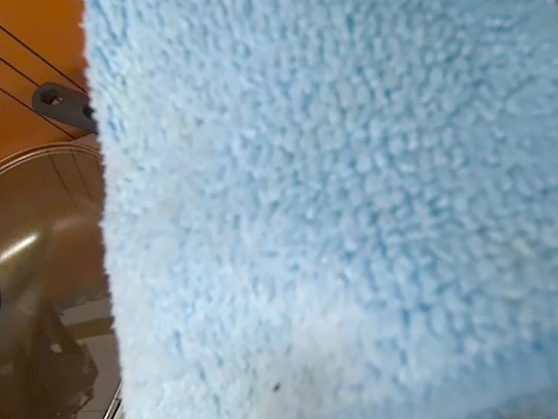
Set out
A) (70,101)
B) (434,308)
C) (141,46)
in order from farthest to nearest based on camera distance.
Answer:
(70,101)
(141,46)
(434,308)

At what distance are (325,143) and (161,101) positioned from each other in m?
0.027

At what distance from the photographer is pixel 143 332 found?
0.090 m

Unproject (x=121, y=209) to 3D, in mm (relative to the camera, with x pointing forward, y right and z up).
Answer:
(90, -22, 0)

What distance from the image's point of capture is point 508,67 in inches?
2.55

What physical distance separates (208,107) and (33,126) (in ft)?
2.323

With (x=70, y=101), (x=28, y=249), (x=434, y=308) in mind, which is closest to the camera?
(x=434, y=308)

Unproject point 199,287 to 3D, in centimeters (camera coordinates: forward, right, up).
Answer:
(8.0, -1.0, -1.0)

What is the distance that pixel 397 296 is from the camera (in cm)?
6.0

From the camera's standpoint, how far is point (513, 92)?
0.063m

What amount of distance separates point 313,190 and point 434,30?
0.077 ft

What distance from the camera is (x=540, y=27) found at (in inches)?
2.71

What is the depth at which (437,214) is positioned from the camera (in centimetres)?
6.0

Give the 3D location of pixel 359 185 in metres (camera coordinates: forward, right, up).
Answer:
(0.064, 0.009, 0.003)

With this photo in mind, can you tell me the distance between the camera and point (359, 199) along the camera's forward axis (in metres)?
0.064

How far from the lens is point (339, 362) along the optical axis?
0.208 feet

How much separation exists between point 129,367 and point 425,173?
5.8cm

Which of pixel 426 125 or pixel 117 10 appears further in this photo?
pixel 117 10

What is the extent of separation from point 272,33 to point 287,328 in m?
0.035

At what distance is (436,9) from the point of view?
0.069m

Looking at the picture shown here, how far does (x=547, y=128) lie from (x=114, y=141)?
6.1 centimetres

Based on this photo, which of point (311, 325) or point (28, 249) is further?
point (28, 249)
